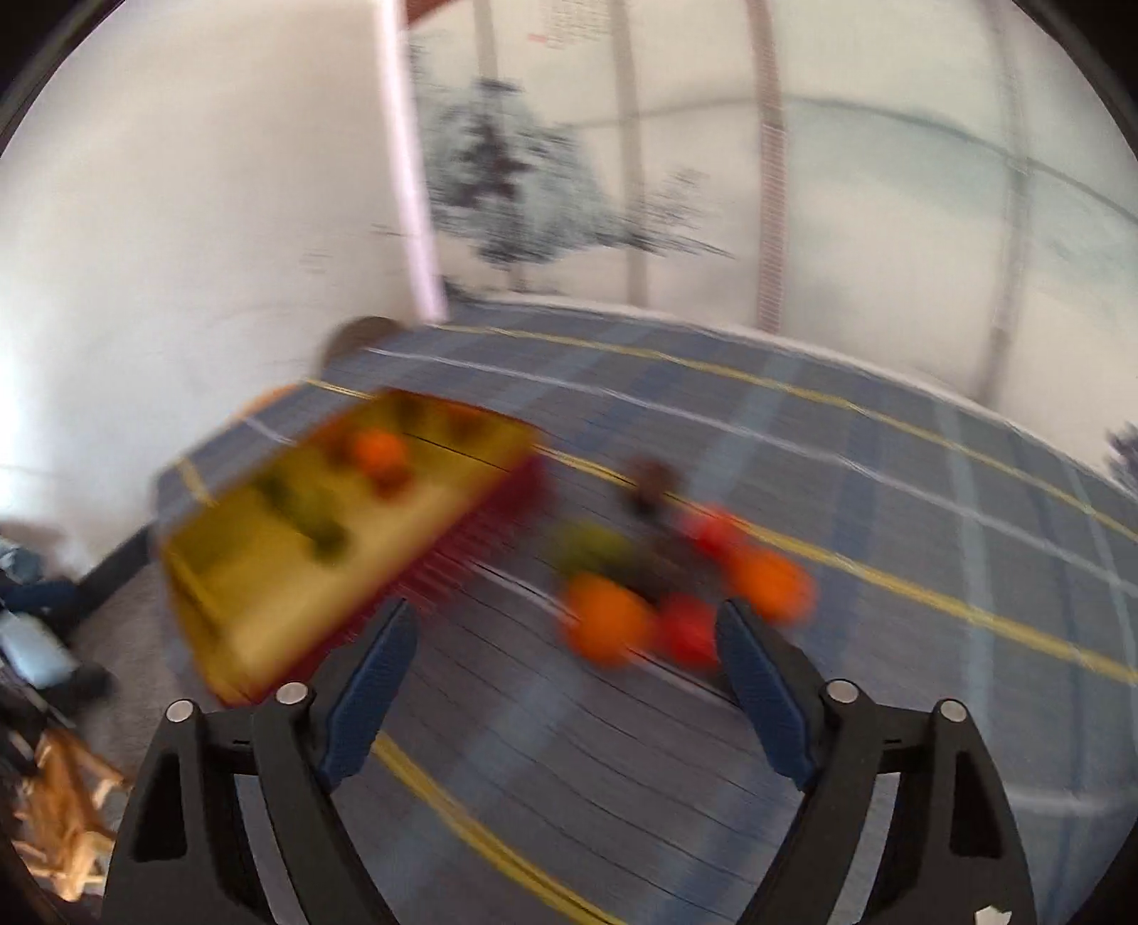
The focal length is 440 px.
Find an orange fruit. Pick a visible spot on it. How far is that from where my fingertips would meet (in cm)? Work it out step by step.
Where the fingertips would meet: pixel (569, 604), depth ~ 12.9 cm
Orange fruit: pixel (610, 624), depth ~ 18.1 cm
Ahead = object depth - fingertip depth = 18.1 - 12.9 = 5.2 cm
Right of the fingertips ~ 1.8 cm
Down from the fingertips ~ 2.4 cm
Distance = sqrt(ahead**2 + right**2 + down**2) = sqrt(5.2**2 + 1.8**2 + 2.4**2) = 6.0 cm
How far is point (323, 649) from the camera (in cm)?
15.7
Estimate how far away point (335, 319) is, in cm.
150.1
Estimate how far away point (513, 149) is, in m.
1.107
